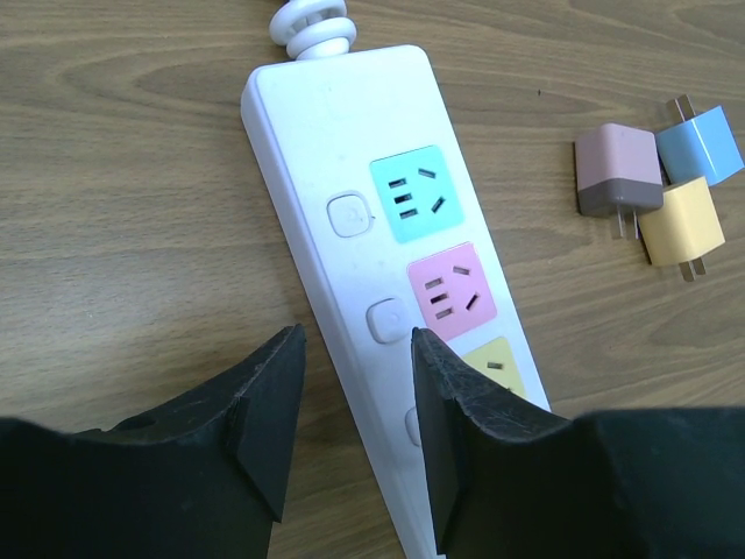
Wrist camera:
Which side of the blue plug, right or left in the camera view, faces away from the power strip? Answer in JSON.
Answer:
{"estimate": "right"}
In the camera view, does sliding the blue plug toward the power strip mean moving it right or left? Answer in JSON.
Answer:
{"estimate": "left"}
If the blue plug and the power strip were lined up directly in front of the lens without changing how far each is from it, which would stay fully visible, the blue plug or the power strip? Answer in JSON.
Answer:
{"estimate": "the power strip"}
